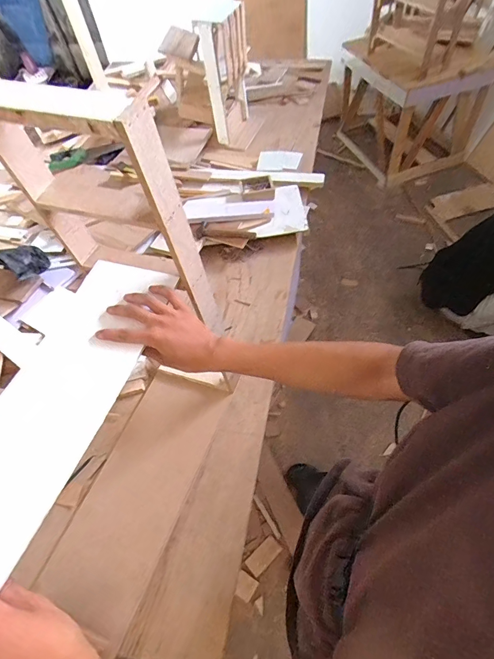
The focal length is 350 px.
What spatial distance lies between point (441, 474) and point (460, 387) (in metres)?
0.082

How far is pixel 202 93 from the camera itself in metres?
1.431

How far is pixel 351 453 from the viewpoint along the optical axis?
147.4 cm

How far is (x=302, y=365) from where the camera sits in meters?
0.457

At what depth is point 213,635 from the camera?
0.581 metres

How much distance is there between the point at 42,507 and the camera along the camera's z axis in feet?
1.332

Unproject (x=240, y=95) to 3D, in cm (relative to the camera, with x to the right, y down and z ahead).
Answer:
(-1.7, -91.5, 148.7)

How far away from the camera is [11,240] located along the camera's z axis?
4.102ft

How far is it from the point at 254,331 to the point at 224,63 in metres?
0.967

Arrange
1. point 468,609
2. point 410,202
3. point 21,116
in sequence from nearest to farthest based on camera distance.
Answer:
point 468,609
point 21,116
point 410,202

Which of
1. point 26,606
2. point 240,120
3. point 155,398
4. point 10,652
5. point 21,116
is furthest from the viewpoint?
point 240,120

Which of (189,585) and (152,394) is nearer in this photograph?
(189,585)

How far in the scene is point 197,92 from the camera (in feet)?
4.728

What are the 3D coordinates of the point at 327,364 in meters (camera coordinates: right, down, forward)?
(0.105, 0.046, 0.444)

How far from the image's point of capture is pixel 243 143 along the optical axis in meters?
1.553

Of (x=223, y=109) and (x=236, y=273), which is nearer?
(x=236, y=273)

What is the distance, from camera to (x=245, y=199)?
1.195 metres

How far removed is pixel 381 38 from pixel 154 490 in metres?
2.779

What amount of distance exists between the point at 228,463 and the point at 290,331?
108.4 cm

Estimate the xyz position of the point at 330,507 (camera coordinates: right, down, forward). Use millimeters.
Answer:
(127, 272, 503)

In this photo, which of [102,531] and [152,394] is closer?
[102,531]

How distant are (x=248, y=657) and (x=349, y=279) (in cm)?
177.0

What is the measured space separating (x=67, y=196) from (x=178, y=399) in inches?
19.65
